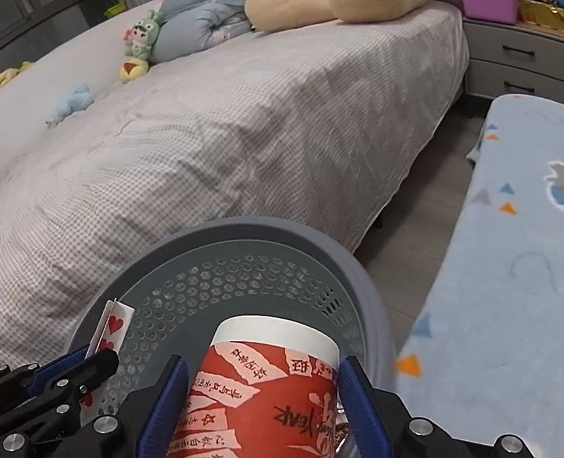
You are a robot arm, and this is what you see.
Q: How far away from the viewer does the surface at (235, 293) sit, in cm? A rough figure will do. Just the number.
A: 33
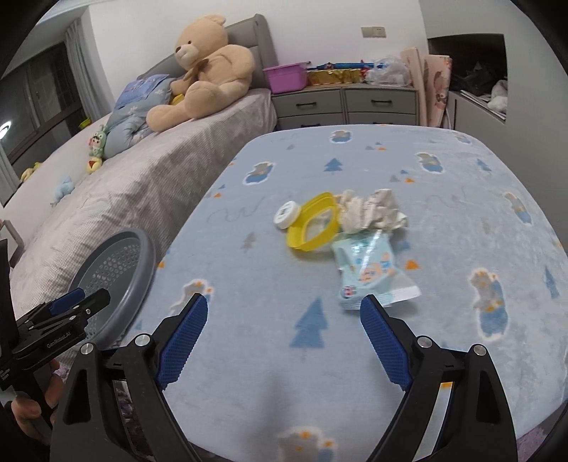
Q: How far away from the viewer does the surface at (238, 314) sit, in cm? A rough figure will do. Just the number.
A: 22
